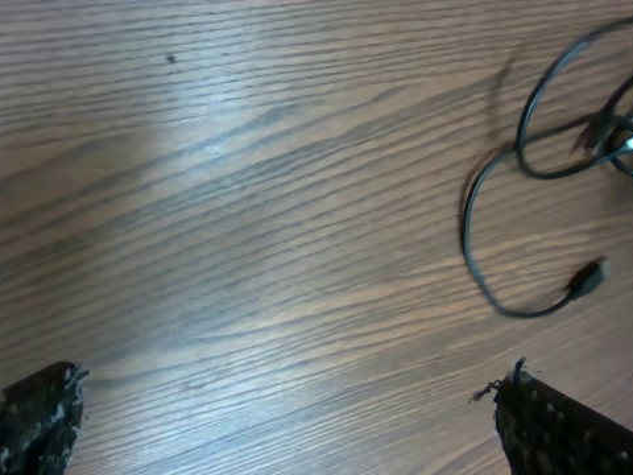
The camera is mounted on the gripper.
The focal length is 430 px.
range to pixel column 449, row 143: 286 mm
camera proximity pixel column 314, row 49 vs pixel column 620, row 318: pixel column 314, row 49
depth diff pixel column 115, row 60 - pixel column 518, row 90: -91 mm
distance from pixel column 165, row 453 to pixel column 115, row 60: 228 mm
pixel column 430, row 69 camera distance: 270 mm
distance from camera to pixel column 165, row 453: 259 mm
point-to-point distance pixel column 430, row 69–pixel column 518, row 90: 72 mm
